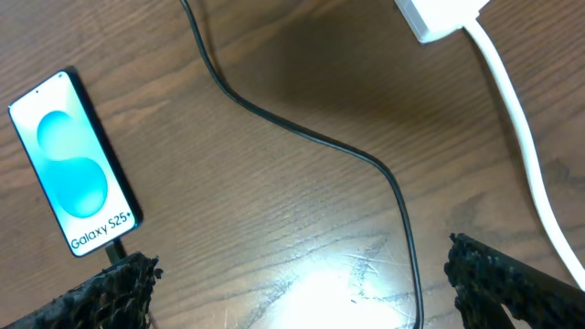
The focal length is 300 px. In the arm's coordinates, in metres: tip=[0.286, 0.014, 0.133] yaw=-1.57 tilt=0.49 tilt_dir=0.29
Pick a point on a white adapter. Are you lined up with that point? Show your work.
White adapter: pixel (435, 17)
Spot straight below the gripper: (318, 214)
Gap right in the image ≈ 0.081 m
Gap up in the image ≈ 0.139 m
Image right, in the arm's axes = (cos(yaw), sin(yaw)) = (cos(-1.57), sin(-1.57)) = (0.001, -1.000)
Image up, in the arm's axes = (-sin(yaw), cos(yaw)) = (1.000, 0.001)
Move = gap right · image right + gap up · image up = 0.081 · (0.001, -1.000) + 0.139 · (1.000, 0.001) = (0.139, -0.081) m
Target = tip + move = (0.286, 0.014) + (0.139, -0.081) = (0.425, -0.067) m
Distance to move = √(0.139² + (-0.081)²) = 0.161 m
Lined up (within 0.02 m)? 0.161 ≥ 0.02, so no
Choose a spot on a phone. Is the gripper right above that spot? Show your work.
Phone: pixel (61, 133)
Spot straight below the gripper: (318, 214)
Gap right in the image ≈ -0.226 m
Gap up in the image ≈ 0.067 m
Image right, in the arm's axes = (cos(yaw), sin(yaw)) = (cos(-1.57), sin(-1.57)) = (0.001, -1.000)
Image up, in the arm's axes = (-sin(yaw), cos(yaw)) = (1.000, 0.001)
Move = gap right · image right + gap up · image up = -0.226 · (0.001, -1.000) + 0.067 · (1.000, 0.001) = (0.067, 0.226) m
Target = tip + move = (0.286, 0.014) + (0.067, 0.226) = (0.353, 0.240) m
Distance to move = √(0.067² + 0.226²) = 0.236 m
Lined up (within 0.02 m)? 0.236 ≥ 0.02, so no
